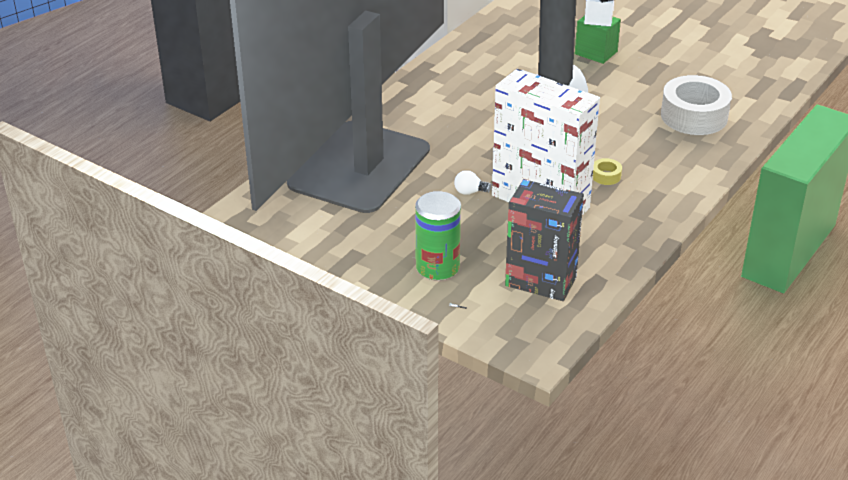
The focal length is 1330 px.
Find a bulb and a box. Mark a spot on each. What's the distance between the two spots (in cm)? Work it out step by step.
Bulb: at (470, 183), depth: about 212.5 cm
Box: at (543, 135), depth: about 201.5 cm
Difference across the image: about 12.6 cm
Depth difference = 212.5 - 201.5 = 11.0 cm
Distance = sqrt(difference across the image^2 + depth difference^2) = sqrt(12.6^2 + 11.0^2) = 16.7 cm
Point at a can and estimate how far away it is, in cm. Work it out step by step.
Position in the image: (437, 235)
Opposite edges: (438, 191), (438, 280)
Apparent size = 280 - 191 = 89 px
True size: about 13.4 cm
Depth = focal length * true size / apparent size = 1330 * 13.4 / 89 = 200.2 cm
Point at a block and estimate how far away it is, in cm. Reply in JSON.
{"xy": [597, 40], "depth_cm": 244.6}
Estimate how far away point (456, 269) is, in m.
1.983
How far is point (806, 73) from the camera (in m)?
2.439
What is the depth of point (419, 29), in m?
2.263
